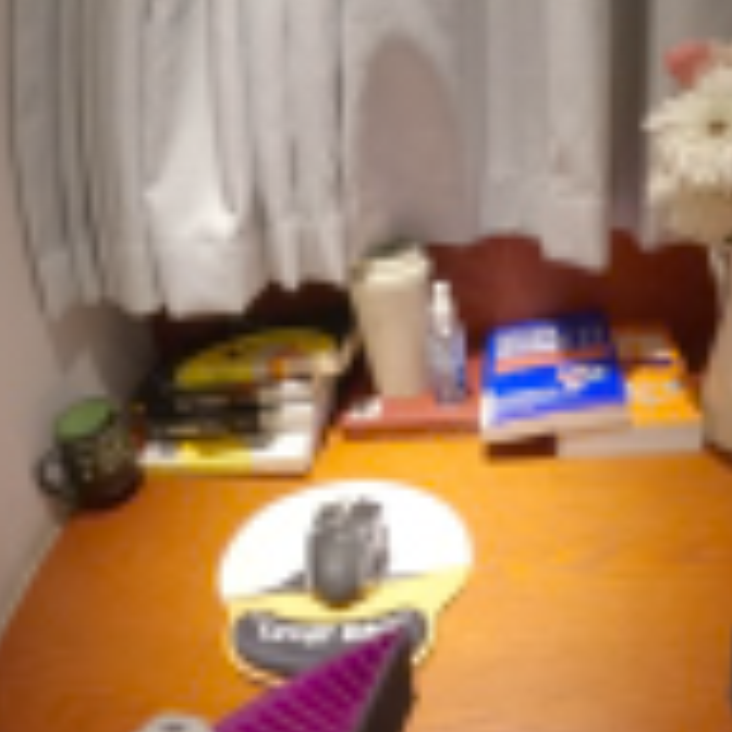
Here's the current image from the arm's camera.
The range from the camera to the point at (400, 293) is 68.5 centimeters.
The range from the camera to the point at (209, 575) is 59.3 centimeters.
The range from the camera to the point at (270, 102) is 57.0 centimeters.
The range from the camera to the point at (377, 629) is 48.1 centimeters.
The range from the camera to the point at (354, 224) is 64.3 centimeters.
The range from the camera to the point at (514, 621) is 48.0 centimeters.
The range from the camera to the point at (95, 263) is 71.2 centimeters.
